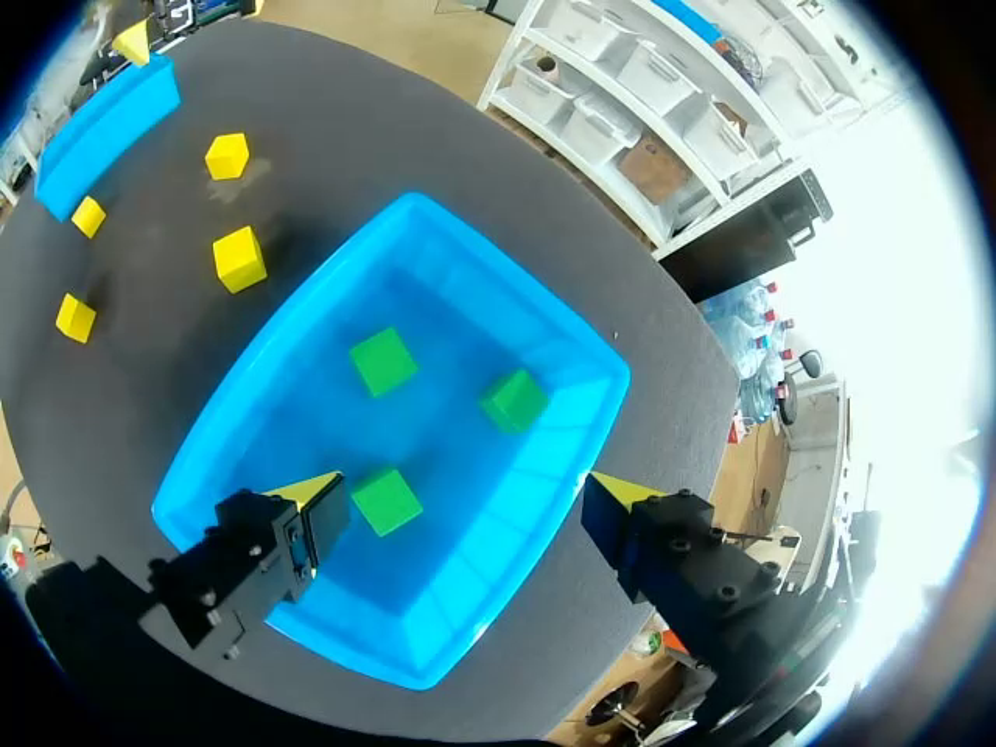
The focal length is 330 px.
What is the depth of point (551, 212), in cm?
28.0
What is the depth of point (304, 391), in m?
0.182
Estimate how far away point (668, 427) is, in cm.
27.4
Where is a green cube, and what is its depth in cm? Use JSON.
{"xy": [382, 358], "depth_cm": 17.3}
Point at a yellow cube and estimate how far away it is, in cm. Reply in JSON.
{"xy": [240, 265], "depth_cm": 16.2}
